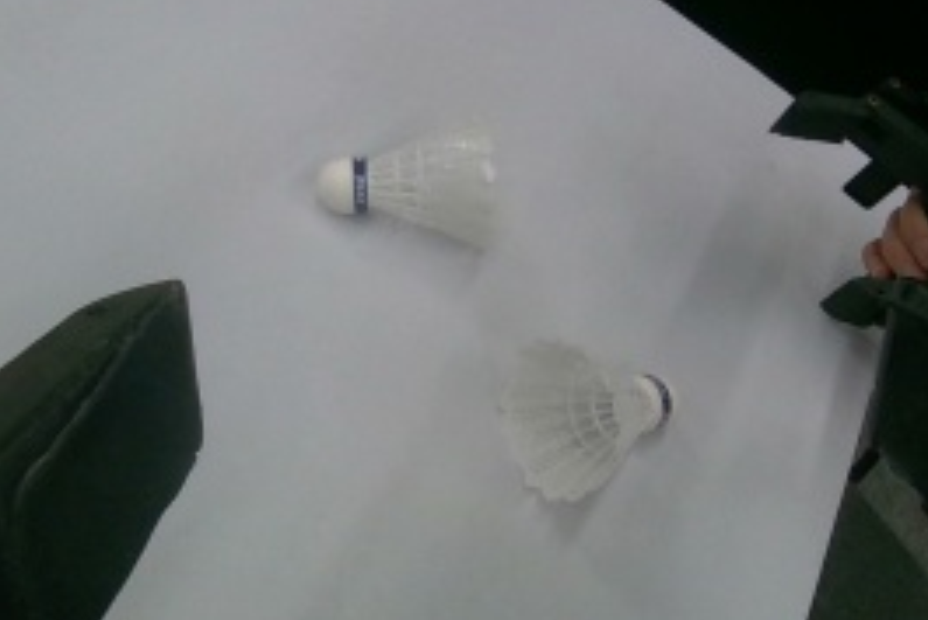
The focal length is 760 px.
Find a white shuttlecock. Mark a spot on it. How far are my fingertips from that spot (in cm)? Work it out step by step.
Where the fingertips would meet: at (524, 316), depth ~ 11.4 cm
White shuttlecock: at (579, 408), depth ~ 34.2 cm
Forward = object depth - fingertip depth = 34.2 - 11.4 = 22.8 cm
Right of the fingertips ~ 4.4 cm
Down from the fingertips ~ 5.6 cm
Total distance = sqrt(forward**2 + right**2 + down**2) = sqrt(22.8**2 + 4.4**2 + 5.6**2) = 23.9 cm
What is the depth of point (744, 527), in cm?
34.4
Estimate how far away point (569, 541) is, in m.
0.31
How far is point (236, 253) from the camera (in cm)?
32.5
